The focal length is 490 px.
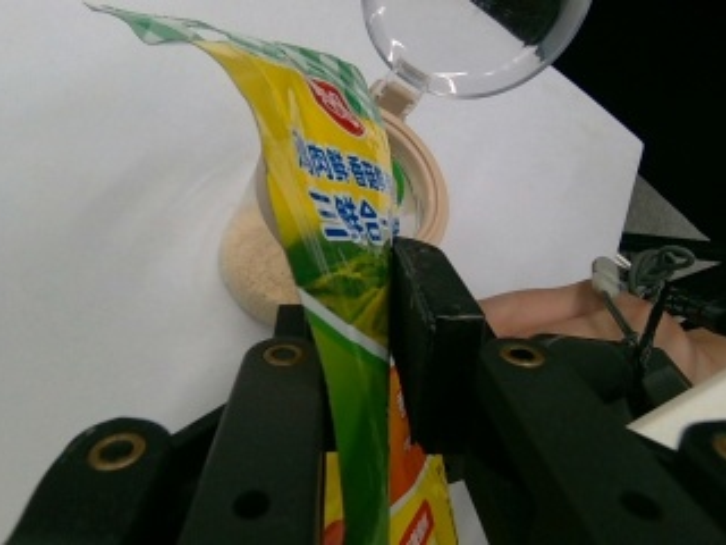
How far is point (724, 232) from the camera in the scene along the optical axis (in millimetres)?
1360

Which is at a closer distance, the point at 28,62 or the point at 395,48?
the point at 395,48

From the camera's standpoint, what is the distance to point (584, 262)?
1.242ft

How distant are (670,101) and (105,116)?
3.837 feet

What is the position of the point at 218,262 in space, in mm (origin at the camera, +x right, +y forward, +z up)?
(-76, 254, 5)

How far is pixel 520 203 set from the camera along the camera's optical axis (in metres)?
0.37

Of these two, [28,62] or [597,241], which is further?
[597,241]

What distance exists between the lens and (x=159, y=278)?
23.7 cm

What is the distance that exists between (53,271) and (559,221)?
1.103 ft

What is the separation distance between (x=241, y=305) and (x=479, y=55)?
156 mm

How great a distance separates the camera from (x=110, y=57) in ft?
0.88

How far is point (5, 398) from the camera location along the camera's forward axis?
192 mm

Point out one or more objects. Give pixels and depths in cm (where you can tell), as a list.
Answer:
- pouch (341, 205)
- jar (273, 266): 23.3 cm

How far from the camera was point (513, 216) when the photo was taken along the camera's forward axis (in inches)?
14.32

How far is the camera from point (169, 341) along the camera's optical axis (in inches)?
9.04

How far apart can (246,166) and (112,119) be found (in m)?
0.08

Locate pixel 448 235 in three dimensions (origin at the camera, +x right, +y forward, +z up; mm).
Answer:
(55, 330, 25)

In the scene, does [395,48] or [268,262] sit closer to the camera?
[395,48]
